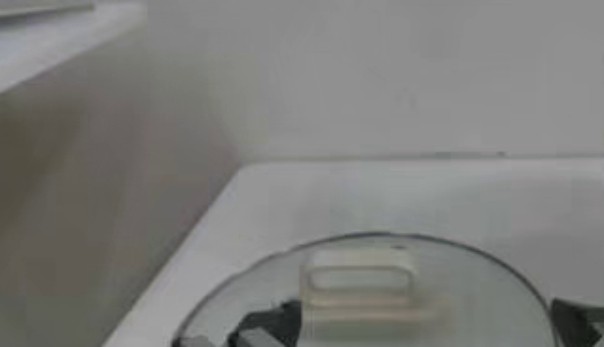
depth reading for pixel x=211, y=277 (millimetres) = 573
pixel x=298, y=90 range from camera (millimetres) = 754
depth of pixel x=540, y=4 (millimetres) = 647
